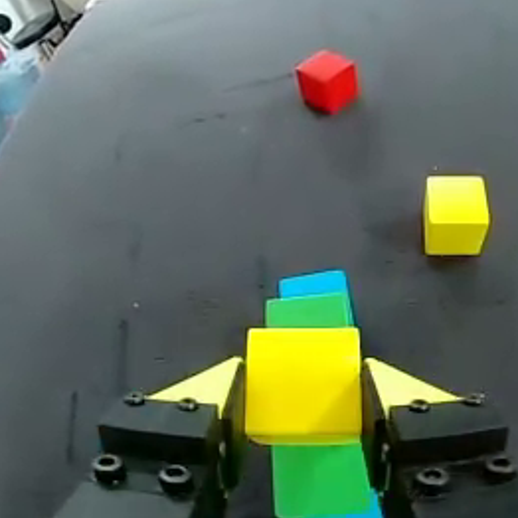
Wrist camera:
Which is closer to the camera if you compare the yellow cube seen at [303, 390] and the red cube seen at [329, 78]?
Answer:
yellow cube
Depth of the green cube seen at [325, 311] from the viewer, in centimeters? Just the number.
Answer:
14.5
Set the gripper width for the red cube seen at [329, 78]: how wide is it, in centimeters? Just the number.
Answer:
4.1
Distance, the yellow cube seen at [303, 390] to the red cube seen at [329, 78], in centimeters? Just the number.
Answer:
21.8
